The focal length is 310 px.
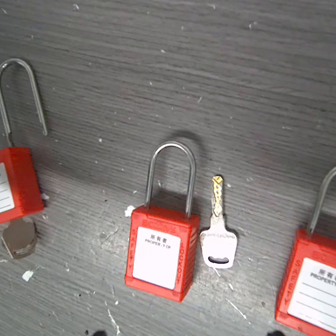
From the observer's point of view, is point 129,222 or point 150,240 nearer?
point 150,240

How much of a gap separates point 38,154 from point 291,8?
0.622 feet

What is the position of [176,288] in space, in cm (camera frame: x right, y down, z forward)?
(0.5, 6.5, 18.0)

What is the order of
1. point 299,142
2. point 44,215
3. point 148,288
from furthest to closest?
point 44,215 > point 148,288 > point 299,142

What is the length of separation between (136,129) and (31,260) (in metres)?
0.130

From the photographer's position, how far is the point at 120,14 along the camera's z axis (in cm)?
20.0

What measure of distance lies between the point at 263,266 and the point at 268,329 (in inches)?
1.42

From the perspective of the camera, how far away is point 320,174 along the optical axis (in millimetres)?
163

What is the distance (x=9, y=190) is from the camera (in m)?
0.220

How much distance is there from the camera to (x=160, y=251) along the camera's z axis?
0.598 ft

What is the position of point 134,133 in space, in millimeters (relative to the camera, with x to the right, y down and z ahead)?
(-21, -21, 204)

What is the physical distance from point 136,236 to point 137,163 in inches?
1.78

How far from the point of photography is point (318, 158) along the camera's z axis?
0.535ft

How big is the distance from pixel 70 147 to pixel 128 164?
47 millimetres

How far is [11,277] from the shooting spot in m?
0.255

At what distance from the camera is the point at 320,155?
0.534ft

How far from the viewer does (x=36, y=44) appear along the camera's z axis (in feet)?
0.741

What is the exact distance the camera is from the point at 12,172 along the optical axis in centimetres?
21.9

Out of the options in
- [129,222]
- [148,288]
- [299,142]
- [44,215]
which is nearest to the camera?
[299,142]

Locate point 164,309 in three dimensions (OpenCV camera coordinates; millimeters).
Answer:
(-2, 88, 207)

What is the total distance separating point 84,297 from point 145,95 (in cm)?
14.3

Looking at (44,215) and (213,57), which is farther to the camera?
(44,215)

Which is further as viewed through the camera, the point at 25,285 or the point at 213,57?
the point at 25,285
